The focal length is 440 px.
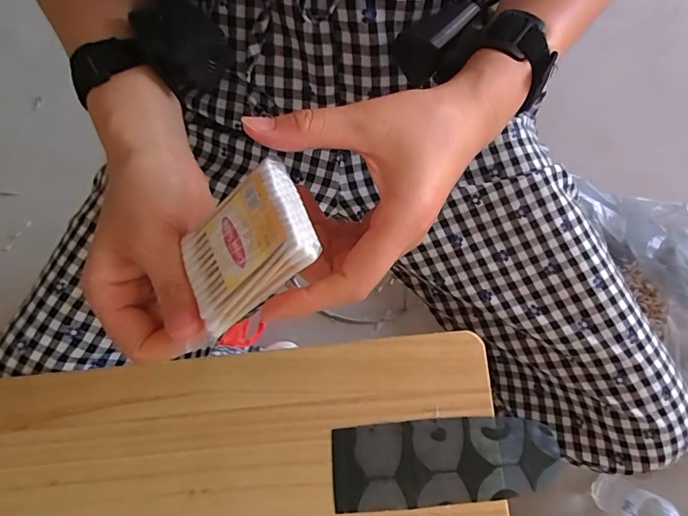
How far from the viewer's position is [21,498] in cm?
37.8

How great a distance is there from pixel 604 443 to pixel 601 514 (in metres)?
0.533

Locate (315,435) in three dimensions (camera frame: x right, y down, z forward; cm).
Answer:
(-2.0, 14.0, 35.8)

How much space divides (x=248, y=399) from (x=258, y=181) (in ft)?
0.738

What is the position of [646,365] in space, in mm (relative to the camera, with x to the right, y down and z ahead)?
(267, 94, 360)

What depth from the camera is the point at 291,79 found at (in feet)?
1.127

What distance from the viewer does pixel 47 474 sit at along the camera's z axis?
0.379 metres

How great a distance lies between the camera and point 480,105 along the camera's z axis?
0.757ft

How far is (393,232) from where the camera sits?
199mm

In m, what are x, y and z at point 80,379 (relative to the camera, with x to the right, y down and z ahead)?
(-0.215, 0.100, 0.400)

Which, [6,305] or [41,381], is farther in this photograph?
[6,305]

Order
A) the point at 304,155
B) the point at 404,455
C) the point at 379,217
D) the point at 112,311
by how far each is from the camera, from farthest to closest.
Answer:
the point at 304,155 → the point at 404,455 → the point at 112,311 → the point at 379,217

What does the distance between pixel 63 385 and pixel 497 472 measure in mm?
361

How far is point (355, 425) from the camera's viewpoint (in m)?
0.356

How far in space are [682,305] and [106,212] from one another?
0.856 m

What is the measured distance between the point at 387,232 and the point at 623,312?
289mm

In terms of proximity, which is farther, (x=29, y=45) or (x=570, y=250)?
(x=29, y=45)

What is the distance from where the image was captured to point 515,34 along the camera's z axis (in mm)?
244

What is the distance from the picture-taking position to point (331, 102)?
349 millimetres

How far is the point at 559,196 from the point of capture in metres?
0.374

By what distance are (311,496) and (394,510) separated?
6.4cm

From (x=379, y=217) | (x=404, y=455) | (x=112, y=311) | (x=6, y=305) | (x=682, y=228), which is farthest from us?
(x=6, y=305)

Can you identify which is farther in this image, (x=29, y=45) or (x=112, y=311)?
(x=29, y=45)
